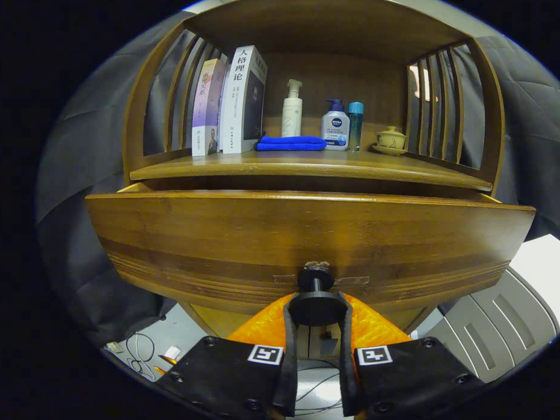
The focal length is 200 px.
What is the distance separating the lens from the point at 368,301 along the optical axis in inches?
5.59

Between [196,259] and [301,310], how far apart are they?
9.2 centimetres

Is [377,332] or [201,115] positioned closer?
[377,332]

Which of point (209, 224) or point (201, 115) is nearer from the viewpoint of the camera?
point (209, 224)

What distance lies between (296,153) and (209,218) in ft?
0.715

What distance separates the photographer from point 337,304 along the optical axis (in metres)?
0.097

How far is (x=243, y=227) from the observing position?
127 millimetres

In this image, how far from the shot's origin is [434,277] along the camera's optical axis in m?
0.126

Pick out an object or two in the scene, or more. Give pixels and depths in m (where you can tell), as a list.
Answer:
- countertop [307,164]: 0.196 m
- knob [316,293]

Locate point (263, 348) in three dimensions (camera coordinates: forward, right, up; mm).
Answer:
(62, -11, -64)

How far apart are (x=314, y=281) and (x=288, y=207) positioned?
2.32 inches

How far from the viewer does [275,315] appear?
0.100 m

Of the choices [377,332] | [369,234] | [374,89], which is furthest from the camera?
[374,89]

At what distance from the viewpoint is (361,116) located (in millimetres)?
373

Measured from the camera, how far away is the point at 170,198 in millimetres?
127

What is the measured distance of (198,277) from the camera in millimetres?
154

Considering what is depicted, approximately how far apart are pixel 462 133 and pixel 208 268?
17.48 inches

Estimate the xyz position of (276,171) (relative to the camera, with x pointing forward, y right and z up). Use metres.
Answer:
(0.199, -0.005, 0.045)
